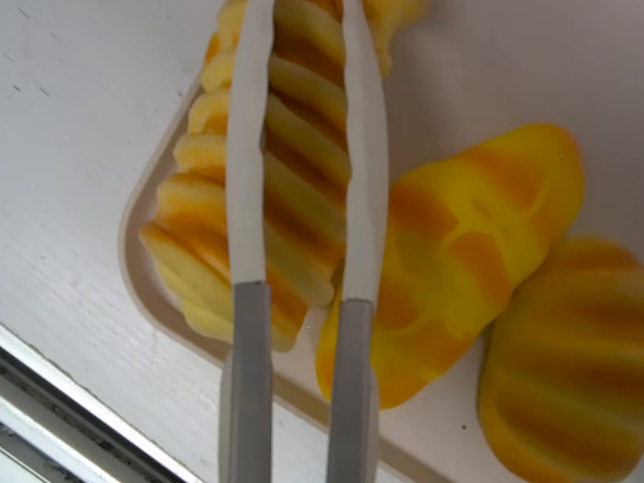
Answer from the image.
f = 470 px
What distance separates pixel 129,326 from the camera?
[A] 12.5 inches [B] 7.3 inches [C] 36.8 inches [D] 21.5 inches
B

What's the z-distance of pixel 185,354 from the camera?
[A] 7.4 inches [B] 12.5 inches [C] 21.1 inches [D] 4.4 inches
A

distance camera pixel 476,426
[A] 8.0 inches [B] 23.9 inches [C] 16.6 inches [D] 11.5 inches
A

hey which is further back, pixel 541,157 or pixel 574,6
[A] pixel 574,6 [B] pixel 541,157
A

Guess how far pixel 38,280 is from the lens.
[A] 3.7 inches [B] 7.1 inches
B

